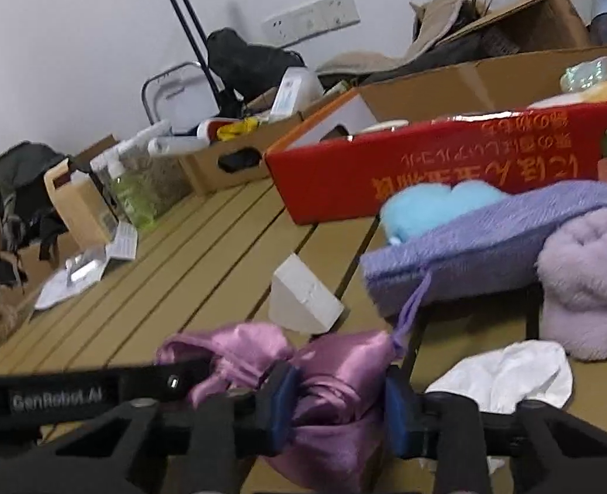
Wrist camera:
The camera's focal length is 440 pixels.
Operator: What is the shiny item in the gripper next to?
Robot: It is next to a small white block and a crumpled white tissue or cloth.
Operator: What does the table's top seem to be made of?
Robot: It seems to be made of wooden or wood-like slats with gaps between them.
Operator: From this vantage point, how far off is the point at (443, 146)?
Robot: 27.8 centimetres
Operator: Give me the depth of the point at (598, 305).
Robot: 13.8 centimetres
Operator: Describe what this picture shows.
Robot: A gripper holds a shiny pinkish-purple piece of fabric over a slatted table with a white block, soft cloth items, a red box with Japanese writing, bottles and other clutter.
Operator: Between the satin cloth near (331, 377) and the red box near (454, 159), what's closest to the camera?
Robot: The satin cloth
